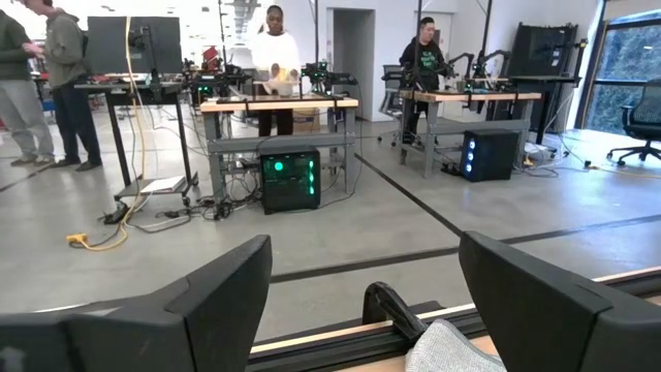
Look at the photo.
Less than 2m from the camera: is that where the spot at (517, 78) is?
A. No B. Yes
A
How far do you reckon the spot at (219, 19) is from the spot at (29, 235)?
A. 1.53m B. 2.89m C. 5.47m D. 0.81m
B
I need to know if the spot at (558, 300) is closer than 0.09m to the camera.
A. No B. Yes
B
dist the spot at (368, 55) to the spot at (471, 165)?
A. 6.59m B. 3.11m
B
